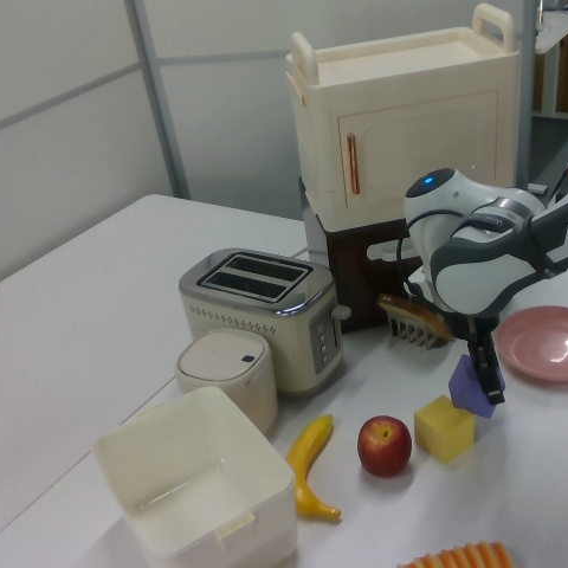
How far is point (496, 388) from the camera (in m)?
0.994
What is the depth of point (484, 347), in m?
0.980
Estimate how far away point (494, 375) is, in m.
0.973
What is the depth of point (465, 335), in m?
0.975
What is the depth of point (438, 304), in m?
0.962
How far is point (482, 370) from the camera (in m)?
0.967
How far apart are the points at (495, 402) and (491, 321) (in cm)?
13.5
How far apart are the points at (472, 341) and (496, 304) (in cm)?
19.4
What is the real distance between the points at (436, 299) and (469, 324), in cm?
5.6
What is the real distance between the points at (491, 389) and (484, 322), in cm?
10.1
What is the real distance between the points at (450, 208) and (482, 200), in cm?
4.0
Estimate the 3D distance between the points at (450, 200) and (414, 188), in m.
0.048
